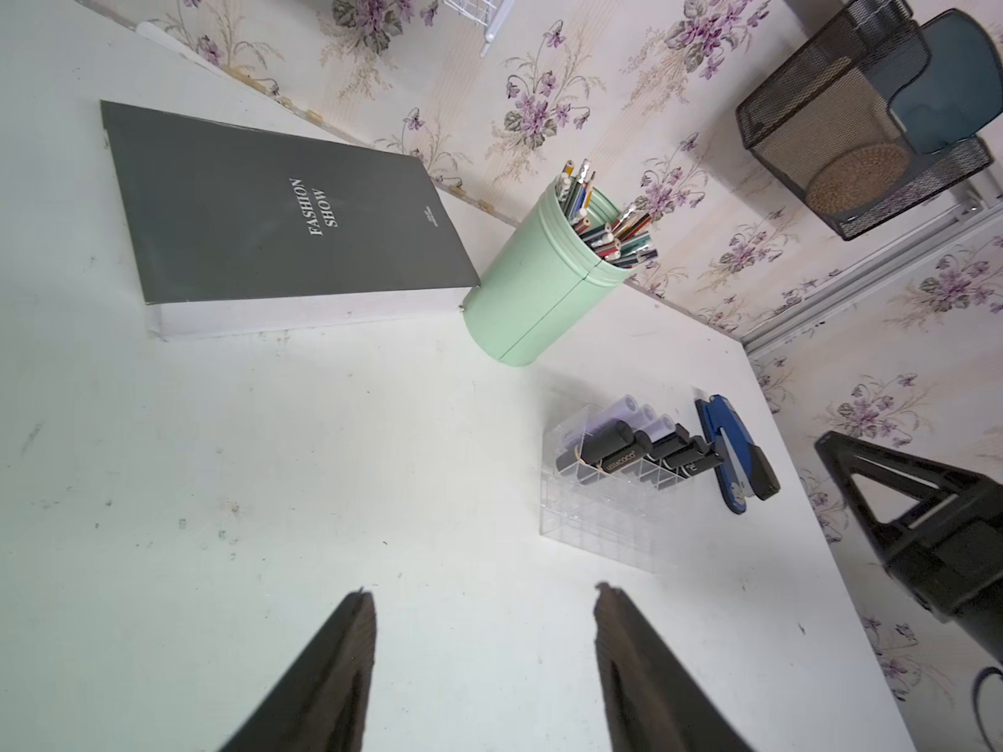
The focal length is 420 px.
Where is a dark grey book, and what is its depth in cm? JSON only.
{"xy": [285, 230], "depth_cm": 33.3}
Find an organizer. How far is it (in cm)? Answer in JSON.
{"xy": [603, 512], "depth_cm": 41.9}
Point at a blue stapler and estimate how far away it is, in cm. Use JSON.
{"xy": [745, 474], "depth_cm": 55.8}
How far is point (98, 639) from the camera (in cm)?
21.0
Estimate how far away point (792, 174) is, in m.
0.515
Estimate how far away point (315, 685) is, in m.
0.066
